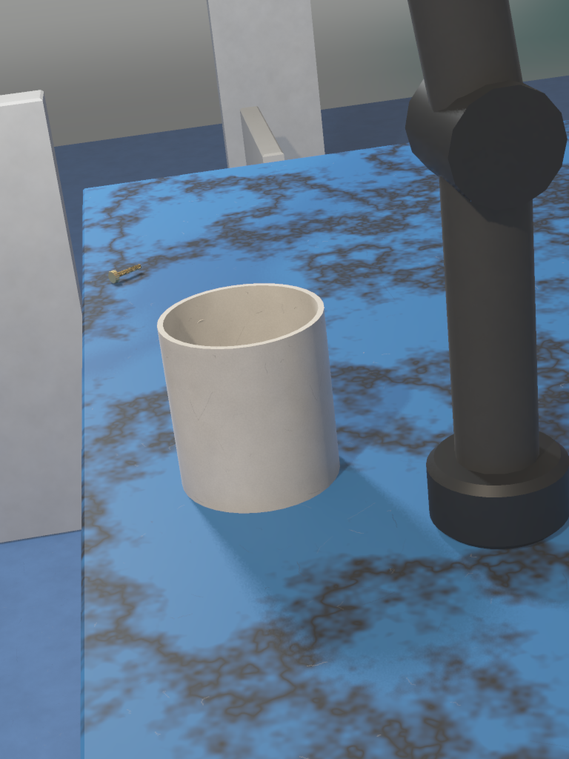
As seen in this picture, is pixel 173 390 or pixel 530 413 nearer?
pixel 530 413

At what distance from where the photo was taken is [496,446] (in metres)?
0.61

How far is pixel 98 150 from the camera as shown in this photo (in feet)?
15.98

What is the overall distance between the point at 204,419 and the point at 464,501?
0.14m

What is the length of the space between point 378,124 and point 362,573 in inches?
169.09

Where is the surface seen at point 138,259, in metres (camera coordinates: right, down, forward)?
(-0.117, -0.097, 1.061)

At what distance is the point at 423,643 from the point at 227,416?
0.16 m

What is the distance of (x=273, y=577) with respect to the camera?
0.62 meters

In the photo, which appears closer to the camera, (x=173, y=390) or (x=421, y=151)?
(x=421, y=151)

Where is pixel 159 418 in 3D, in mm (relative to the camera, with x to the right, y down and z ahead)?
(-75, 23, 794)

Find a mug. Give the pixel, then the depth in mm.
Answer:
(250, 396), 653 mm

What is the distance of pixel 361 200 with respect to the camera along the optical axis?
44.92 inches

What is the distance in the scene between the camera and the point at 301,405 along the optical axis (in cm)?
66.5

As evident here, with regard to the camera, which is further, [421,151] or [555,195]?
[555,195]

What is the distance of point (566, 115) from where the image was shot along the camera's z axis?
460.9 cm

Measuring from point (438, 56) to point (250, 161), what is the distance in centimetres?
230.6

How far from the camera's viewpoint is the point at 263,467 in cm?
67.0

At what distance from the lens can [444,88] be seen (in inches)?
21.58
